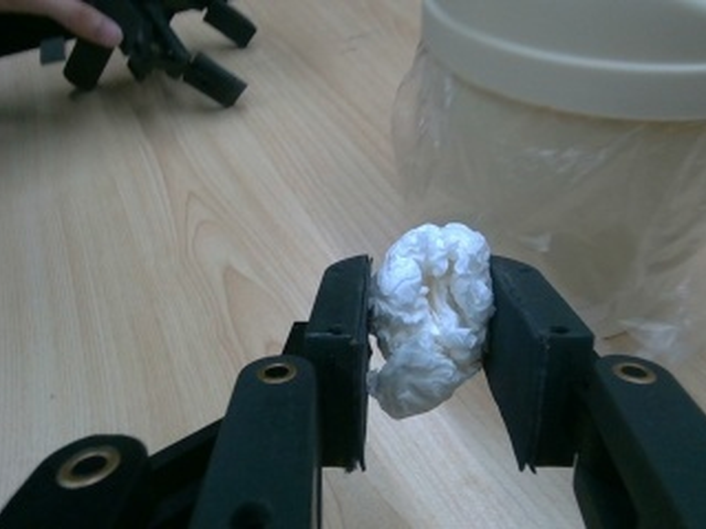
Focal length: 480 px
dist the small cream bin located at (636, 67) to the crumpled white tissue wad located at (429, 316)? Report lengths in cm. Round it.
8
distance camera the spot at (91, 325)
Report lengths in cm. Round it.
25
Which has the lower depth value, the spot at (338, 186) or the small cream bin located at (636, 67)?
small cream bin located at (636, 67)
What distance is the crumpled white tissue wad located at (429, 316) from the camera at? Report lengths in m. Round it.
0.09
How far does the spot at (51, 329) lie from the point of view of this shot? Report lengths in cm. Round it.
25
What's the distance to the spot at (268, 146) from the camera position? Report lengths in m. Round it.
0.34
